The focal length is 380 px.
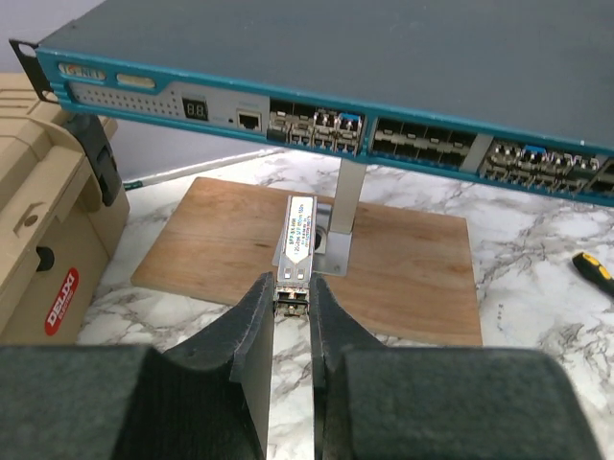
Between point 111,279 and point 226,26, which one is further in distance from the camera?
point 111,279

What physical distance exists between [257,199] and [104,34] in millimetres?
361

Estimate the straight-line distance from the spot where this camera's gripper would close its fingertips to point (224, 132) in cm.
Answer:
14.2

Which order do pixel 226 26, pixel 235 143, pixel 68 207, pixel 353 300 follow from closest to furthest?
pixel 226 26 < pixel 68 207 < pixel 353 300 < pixel 235 143

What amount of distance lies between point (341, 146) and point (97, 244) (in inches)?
14.77

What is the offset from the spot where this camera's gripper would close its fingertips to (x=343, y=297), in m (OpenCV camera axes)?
(0.049, 0.060, 0.323)

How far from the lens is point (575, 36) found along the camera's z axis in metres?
0.301

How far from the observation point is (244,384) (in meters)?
0.072

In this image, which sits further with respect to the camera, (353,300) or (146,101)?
(353,300)

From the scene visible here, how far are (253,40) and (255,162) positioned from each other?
0.432 m

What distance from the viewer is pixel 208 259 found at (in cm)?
50.8

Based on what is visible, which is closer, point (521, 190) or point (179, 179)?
point (521, 190)

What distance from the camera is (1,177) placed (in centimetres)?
31.1

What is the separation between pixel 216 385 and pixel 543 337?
1.693ft

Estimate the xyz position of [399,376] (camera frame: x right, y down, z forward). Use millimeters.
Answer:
(8, 12, 33)

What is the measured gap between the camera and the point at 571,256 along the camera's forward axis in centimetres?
55.3

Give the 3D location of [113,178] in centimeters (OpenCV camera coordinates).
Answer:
(-23.7, -6.8, 45.1)

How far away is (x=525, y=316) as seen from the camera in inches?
18.86

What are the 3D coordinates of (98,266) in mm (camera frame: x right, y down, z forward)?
(-269, 41, 475)

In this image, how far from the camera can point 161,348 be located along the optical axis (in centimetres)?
43.0

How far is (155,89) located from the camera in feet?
0.760

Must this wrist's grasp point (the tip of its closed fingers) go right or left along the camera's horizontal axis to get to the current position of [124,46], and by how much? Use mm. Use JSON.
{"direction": "left", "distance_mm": 112}

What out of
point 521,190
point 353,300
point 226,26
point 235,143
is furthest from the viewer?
point 235,143

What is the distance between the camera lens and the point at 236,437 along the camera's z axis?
0.068 metres

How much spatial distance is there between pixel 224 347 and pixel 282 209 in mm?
506

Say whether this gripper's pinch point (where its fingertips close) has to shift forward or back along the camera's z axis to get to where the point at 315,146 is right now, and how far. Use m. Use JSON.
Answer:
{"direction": "forward", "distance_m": 0.088}

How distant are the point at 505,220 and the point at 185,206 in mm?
505
